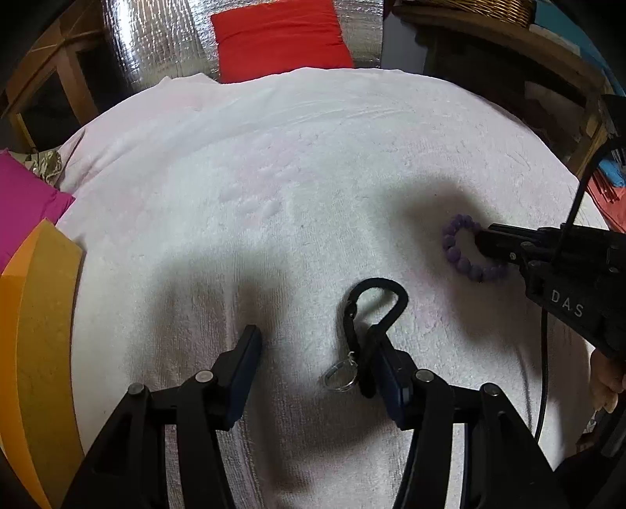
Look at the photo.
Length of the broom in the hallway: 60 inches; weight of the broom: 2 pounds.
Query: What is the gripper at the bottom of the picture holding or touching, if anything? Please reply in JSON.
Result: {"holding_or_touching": "black looped cord with a small round metallic piece"}
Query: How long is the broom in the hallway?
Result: 60 inches
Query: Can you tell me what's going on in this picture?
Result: Black gripper jaws reach over a surface covered in pale cloth, with a looped black cord at one jaw and a purple beaded bracelet by another black device marked DAS, while colourful cushions and wooden furniture surround the scene.
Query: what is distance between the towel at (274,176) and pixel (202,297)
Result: 11.4 centimeters
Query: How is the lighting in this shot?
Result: The pale cloth is brightly lit, with soft shadows falling around the gripper and the other device.
